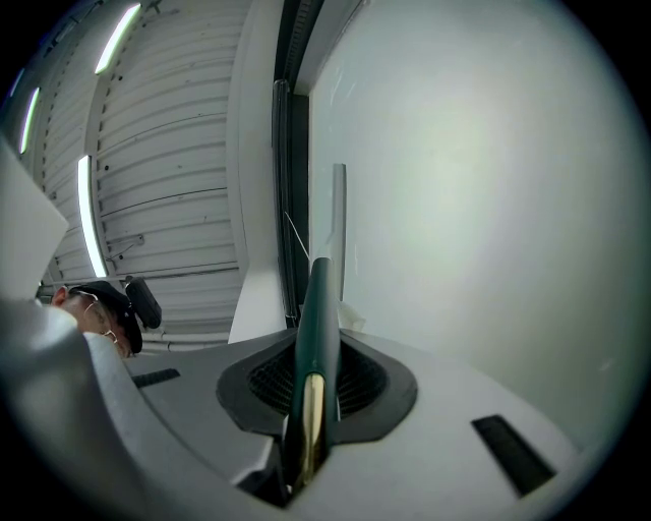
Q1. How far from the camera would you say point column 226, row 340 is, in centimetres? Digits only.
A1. 126

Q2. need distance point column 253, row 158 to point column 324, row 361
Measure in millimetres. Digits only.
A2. 1303

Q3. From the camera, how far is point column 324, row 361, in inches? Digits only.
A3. 3

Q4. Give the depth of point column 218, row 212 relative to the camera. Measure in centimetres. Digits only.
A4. 123

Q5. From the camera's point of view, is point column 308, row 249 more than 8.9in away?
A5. yes

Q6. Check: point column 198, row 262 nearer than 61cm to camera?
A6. no

